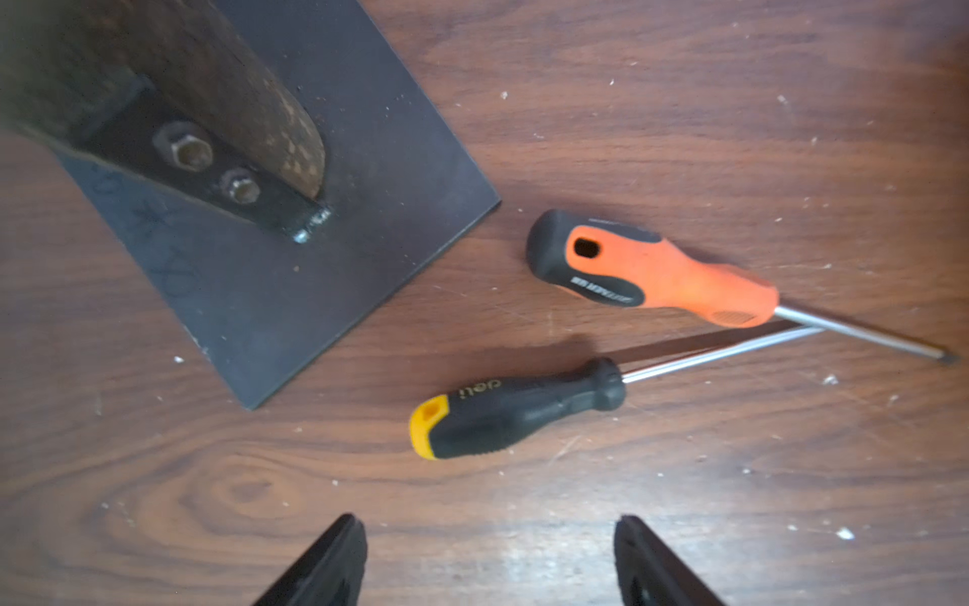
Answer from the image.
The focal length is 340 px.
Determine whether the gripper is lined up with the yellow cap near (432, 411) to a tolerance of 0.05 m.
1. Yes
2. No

1

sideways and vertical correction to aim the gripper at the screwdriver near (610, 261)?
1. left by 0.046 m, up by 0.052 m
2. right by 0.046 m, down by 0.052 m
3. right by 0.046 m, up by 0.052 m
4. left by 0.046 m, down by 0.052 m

3

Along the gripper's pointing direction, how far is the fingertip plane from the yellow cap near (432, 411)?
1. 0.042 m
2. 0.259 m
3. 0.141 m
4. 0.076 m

1

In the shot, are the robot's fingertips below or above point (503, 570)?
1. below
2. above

2

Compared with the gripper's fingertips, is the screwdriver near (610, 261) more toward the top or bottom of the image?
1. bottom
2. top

2

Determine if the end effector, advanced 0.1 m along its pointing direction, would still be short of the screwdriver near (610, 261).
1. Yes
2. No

2

